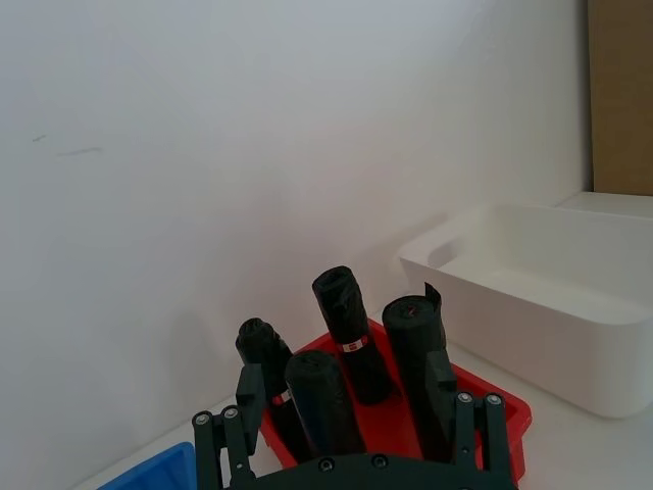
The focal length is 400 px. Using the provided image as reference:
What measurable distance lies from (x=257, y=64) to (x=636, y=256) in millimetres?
490

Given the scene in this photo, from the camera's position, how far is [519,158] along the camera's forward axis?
2.385ft

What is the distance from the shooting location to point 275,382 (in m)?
0.362

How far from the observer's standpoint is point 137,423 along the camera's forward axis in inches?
19.02

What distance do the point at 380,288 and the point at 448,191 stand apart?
0.645 feet

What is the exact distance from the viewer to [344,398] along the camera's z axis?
287 mm

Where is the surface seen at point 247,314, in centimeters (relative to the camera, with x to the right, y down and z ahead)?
(-10.6, 10.0, 52.9)

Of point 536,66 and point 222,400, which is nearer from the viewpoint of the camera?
point 222,400

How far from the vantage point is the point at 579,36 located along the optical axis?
0.744m

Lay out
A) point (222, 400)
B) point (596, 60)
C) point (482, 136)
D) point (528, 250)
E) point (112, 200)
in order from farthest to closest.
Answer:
1. point (596, 60)
2. point (482, 136)
3. point (528, 250)
4. point (222, 400)
5. point (112, 200)

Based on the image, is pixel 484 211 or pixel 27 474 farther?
pixel 484 211

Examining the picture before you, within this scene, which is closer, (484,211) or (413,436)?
(413,436)

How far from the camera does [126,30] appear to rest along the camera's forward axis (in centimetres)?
40.7

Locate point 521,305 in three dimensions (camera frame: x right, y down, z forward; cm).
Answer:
(17.7, 6.1, 36.6)

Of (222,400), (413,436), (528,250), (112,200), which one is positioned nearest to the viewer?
(413,436)

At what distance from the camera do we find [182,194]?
0.462m

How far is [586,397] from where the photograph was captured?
35.3 centimetres

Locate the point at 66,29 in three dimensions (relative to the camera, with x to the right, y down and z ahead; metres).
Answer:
(-0.252, -0.202, 0.384)

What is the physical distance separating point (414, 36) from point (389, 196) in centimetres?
23.2

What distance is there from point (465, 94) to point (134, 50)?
47.9cm

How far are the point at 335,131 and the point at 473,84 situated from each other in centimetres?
26.8

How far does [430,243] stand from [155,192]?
0.362 m

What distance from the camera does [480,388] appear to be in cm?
34.2
